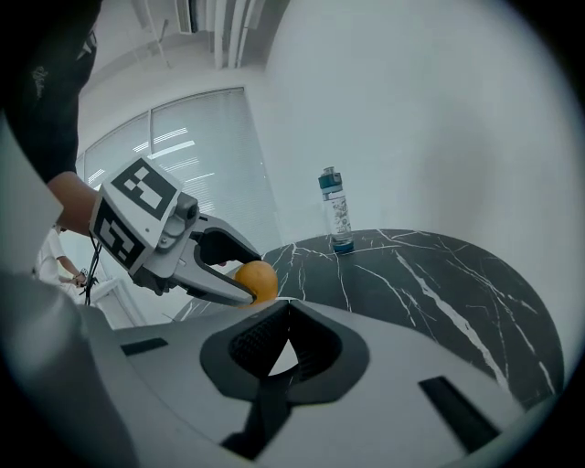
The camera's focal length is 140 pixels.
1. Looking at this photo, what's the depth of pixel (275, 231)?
1.49 m
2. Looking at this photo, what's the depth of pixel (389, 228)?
0.59 m
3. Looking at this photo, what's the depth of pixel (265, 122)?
1.28 m
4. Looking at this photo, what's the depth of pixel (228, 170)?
1.26 m
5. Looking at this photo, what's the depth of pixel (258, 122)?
1.26 m
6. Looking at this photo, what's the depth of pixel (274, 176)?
1.40 m
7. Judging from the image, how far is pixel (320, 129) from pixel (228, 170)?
0.96 m
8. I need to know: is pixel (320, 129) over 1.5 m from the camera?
no
